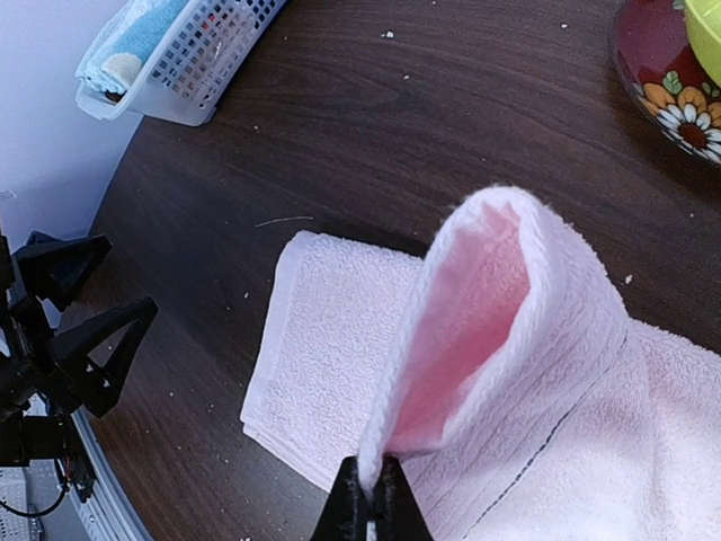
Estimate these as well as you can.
(1) Roughly how far is the surface at (613, 414) from the surface at (459, 173) in the actual scene in metres? Leave out the unit.
Solution: 0.157
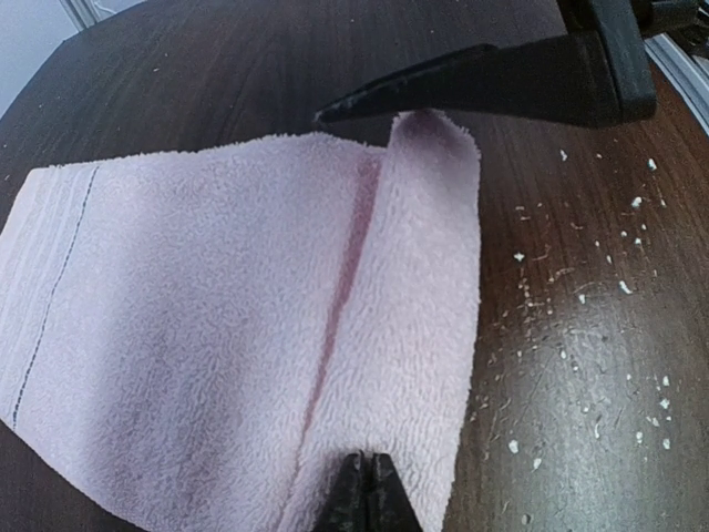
(2) Roughly how far is the surface at (108, 223) from the surface at (242, 222) in the actual scene in metres? Leave out the unit.
Solution: 0.074
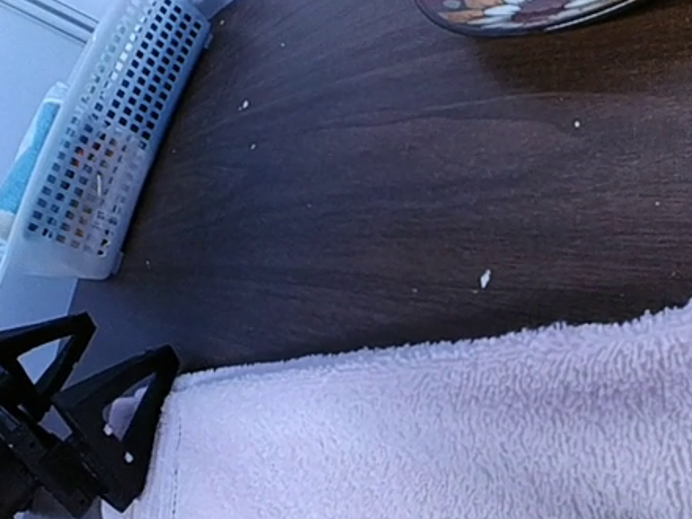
(3) Roughly how far is the surface at (55, 494) from the surface at (596, 438) in the actual scene in metres? Leave out the unit.
Solution: 0.239
